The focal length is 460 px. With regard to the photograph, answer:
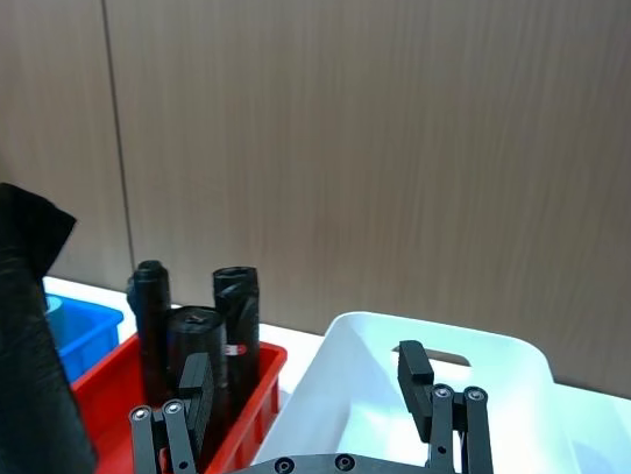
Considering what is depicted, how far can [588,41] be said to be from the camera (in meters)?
0.451

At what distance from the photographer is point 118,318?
551mm

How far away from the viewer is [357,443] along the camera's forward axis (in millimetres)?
469

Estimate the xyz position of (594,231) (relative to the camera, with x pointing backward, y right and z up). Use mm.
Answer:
(-503, 300, 7)

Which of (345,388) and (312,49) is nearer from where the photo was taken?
(345,388)

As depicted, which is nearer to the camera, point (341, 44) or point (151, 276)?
point (151, 276)

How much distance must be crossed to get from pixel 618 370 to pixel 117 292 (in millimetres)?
721

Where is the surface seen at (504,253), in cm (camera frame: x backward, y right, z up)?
(-54.2, 22.0, -1.9)

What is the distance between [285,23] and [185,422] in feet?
1.679

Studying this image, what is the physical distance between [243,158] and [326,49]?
178 millimetres

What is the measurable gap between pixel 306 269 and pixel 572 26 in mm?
409

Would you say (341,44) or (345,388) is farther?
(341,44)

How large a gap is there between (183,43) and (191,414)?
0.566m

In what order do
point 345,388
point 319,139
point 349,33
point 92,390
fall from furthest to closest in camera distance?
point 319,139, point 349,33, point 345,388, point 92,390

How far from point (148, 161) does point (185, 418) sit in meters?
0.594

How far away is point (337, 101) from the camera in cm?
55.1

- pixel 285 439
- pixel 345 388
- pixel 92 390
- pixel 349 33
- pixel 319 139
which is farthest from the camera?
pixel 319 139

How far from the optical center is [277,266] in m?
0.651

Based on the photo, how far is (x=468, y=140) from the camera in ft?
1.693

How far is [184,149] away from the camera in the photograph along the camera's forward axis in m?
0.642

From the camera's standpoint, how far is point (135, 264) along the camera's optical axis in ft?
2.424

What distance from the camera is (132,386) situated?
1.650 ft

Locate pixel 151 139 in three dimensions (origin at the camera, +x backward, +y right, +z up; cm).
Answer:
(-65.4, -23.8, 14.3)
